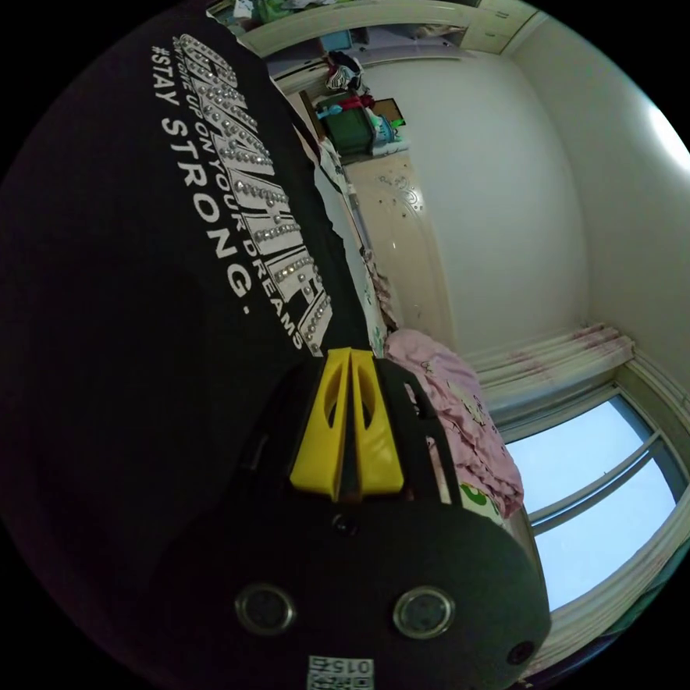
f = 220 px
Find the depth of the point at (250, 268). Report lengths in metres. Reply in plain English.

Relative to the camera, the point at (250, 268) sits at a depth of 0.249 m.

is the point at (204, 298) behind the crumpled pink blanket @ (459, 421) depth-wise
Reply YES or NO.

NO.

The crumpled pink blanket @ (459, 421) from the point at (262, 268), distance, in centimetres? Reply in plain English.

The distance of the crumpled pink blanket @ (459, 421) from the point at (262, 268) is about 159.9 cm.

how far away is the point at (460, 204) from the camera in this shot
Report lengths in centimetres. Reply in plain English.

From where the picture was taken, the point at (460, 204) is about 231.4 cm away.

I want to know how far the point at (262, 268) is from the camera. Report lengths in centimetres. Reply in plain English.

The camera is separated from the point at (262, 268) by 28.0 cm.

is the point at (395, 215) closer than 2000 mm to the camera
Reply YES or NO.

NO.

